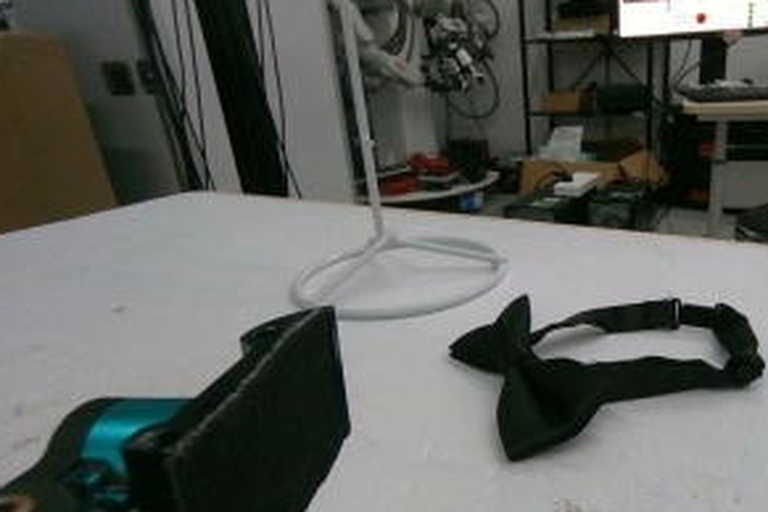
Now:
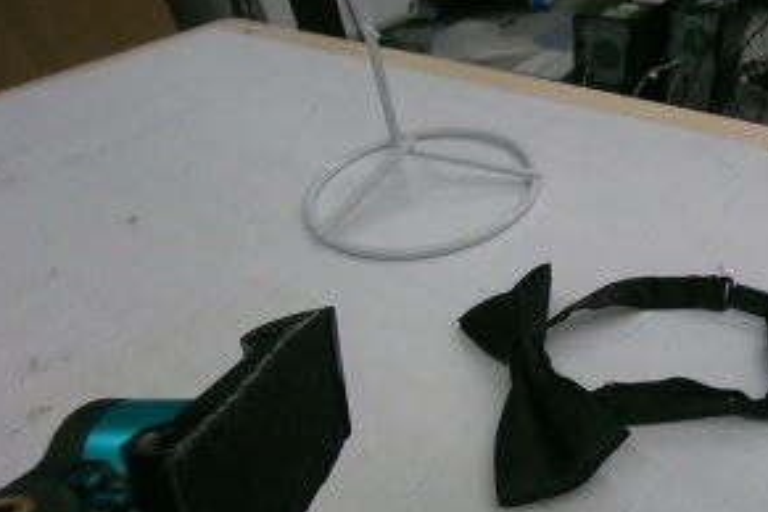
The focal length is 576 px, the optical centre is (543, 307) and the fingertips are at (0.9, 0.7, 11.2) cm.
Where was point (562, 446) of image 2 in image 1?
[558, 403]
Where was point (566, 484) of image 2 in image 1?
[567, 431]
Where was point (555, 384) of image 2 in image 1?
[545, 365]
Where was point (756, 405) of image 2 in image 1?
[717, 373]
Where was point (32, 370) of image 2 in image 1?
[17, 414]
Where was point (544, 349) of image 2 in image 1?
[531, 349]
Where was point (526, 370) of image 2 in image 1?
[518, 360]
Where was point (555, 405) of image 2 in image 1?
[547, 378]
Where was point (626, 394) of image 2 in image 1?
[608, 368]
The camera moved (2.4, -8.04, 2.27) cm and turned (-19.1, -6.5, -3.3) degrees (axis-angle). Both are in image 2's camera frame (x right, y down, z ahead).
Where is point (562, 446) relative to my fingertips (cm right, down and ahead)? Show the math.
Same point in image 1: (558, 403)
Lens distortion: small
Without the rotation = (558, 403) rotated by (19.1, 6.5, 3.3) degrees = (624, 212)
Parallax in y = 212 - 446 = -234 px
Pixels from centre = 212 - 307 = -95 px
Depth = (focal length × move down - pixels from centre × move ahead) / parallax = (576 × (-8.04) - (-95) × 2.27) / (-234) = (-4631.04 - (-215.65)) / (-234) = -4415.39 / (-234) = 18.9 cm
Right of the camera = (x - centre x) × depth / focal length = (562 - 543) × 18.9 / 576 = 0.6 cm
Down from the camera = (y - centre y) × depth / focal length = (446 - 307) × 18.9 / 576 = 4.6 cm
From the fingertips = (right, down, depth) - fingertips = (0.6, 4.6, 18.9) - (0.9, 0.7, 11.2) = (-0.3, 3.9, 7.7) cm
Between the fingers? no
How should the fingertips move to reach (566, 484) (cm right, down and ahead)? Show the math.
Same point in image 1: (567, 431)
Lens distortion: small
Without the rotation = (567, 431) rotated by (19.1, 6.5, 3.3) degrees = (631, 240)
Parallax in y = 240 - 484 = -244 px
Pixels from centre = 240 - 307 = -67 px
Depth = (focal length × move down - pixels from centre × move ahead) / parallax = (576 × (-8.04) - (-67) × 2.27) / (-244) = (-4631.04 - (-152.09)) / (-244) = -4478.95 / (-244) = 18.4 cm
Right of the camera = (x - centre x) × depth / focal length = (566 - 543) × 18.4 / 576 = 0.7 cm
Down from the camera = (y - centre y) × depth / focal length = (484 - 307) × 18.4 / 576 = 5.7 cm
From the fingertips = (right, down, depth) - fingertips = (0.7, 5.7, 18.4) - (0.9, 0.7, 11.2) = (-0.2, 5.0, 7.2) cm
Between the fingers? no
